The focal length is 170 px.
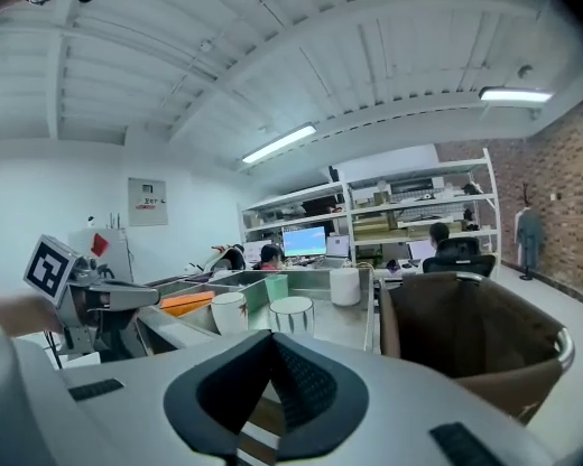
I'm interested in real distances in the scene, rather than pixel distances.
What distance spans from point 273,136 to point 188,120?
4.672 feet

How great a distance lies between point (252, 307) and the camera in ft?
1.577

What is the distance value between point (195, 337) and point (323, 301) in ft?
1.333

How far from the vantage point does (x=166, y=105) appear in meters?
1.398

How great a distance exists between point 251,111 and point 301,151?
135.4cm

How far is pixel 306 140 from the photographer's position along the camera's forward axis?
8.992 ft

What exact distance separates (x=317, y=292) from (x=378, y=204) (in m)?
2.139

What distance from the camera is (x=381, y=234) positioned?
82.96 inches

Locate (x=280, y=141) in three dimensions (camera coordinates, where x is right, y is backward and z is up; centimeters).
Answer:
(-11.8, -209.6, 119.9)

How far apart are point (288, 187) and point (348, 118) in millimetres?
2262

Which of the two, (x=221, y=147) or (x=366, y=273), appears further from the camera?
(x=221, y=147)

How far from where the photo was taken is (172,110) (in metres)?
1.504

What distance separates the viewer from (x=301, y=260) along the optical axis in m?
2.211

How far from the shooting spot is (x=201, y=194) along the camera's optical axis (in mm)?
2483

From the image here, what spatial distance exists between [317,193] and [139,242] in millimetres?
2485

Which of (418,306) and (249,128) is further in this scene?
(249,128)

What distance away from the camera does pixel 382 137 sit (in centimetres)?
249.2

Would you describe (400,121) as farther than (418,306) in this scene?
Yes

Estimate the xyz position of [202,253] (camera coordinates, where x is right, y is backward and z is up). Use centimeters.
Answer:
(-134.9, -233.3, -30.2)

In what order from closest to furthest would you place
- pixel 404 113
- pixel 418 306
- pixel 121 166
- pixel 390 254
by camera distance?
pixel 418 306
pixel 121 166
pixel 404 113
pixel 390 254

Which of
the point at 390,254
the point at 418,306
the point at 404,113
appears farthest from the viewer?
the point at 390,254

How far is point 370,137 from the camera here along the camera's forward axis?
2.572 m

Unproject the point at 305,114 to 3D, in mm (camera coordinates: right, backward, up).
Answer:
(235, -2221, 1708)
